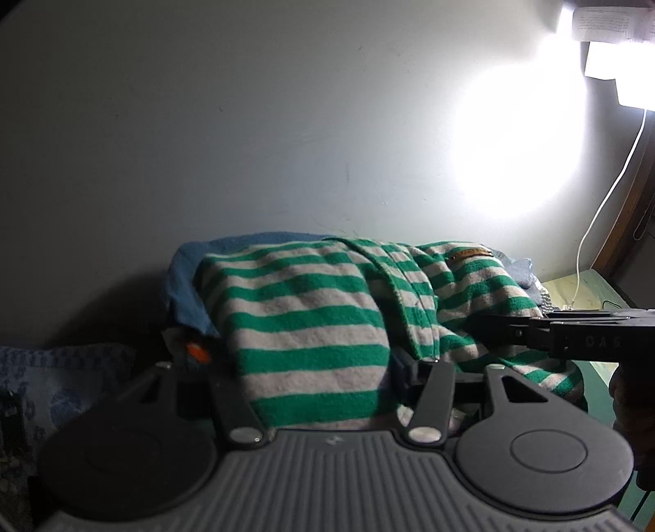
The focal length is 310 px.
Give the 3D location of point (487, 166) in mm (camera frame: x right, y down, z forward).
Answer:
(320, -228, 565)

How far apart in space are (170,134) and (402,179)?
0.386m

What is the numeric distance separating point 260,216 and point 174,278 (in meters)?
0.189

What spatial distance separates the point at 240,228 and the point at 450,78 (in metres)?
0.438

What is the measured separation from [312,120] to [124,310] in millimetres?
461

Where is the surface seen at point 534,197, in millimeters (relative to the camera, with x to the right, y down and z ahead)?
(529, -202, 677)

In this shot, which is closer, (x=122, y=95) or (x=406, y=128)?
(x=122, y=95)

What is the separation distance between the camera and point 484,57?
15.79 inches

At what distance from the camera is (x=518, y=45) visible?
1.285 feet

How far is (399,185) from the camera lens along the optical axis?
0.523 meters

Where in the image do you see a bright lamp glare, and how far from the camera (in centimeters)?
(520,143), 55.1 centimeters

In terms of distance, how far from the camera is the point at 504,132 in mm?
524

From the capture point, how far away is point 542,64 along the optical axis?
0.429 meters

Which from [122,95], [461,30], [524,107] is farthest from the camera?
[524,107]

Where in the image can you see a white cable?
(602, 204)

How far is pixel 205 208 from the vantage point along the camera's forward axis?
0.418m

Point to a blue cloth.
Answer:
(187, 276)

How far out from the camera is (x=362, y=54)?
1.162 feet

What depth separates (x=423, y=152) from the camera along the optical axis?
0.496 metres

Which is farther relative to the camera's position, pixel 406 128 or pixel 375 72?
pixel 406 128
